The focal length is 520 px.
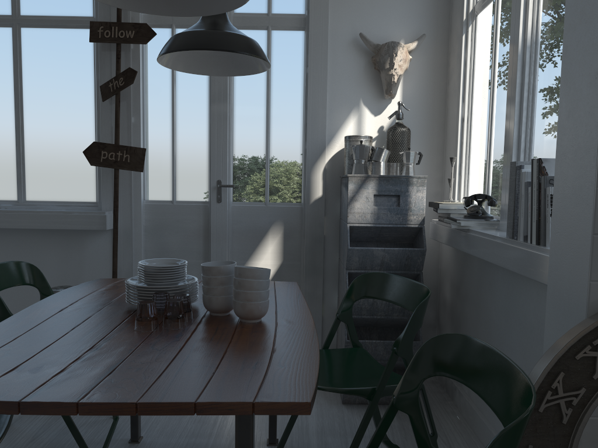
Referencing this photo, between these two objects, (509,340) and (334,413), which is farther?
(334,413)

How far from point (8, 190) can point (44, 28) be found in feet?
4.14

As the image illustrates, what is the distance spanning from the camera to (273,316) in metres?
2.07

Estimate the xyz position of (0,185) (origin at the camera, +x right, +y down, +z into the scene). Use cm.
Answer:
(-231, -37, 401)

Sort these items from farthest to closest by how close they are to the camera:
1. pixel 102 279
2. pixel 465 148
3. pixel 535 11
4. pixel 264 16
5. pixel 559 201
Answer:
pixel 264 16 → pixel 465 148 → pixel 102 279 → pixel 535 11 → pixel 559 201

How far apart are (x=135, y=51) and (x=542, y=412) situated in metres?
3.56

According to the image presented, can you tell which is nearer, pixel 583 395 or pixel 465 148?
pixel 583 395

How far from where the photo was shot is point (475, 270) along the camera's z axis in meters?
3.20

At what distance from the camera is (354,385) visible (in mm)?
2255

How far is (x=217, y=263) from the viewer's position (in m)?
2.16

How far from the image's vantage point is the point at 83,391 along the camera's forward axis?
1284 millimetres

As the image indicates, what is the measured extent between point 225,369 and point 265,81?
291 cm

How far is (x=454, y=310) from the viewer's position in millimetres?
3617

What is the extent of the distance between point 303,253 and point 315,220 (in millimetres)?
277

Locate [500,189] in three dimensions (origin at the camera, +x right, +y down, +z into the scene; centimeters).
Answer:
(116, -26, 299)

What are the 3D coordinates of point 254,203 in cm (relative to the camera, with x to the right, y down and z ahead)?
(-34, -23, 401)

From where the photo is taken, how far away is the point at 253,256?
4042 mm

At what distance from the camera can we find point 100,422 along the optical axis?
3.12 meters

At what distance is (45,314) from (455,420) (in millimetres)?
2460

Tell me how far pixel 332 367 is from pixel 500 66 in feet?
6.53

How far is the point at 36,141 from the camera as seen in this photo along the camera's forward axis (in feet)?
13.1

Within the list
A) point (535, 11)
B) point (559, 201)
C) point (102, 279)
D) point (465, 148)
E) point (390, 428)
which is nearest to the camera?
point (559, 201)

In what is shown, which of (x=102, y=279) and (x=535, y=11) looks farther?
(x=102, y=279)
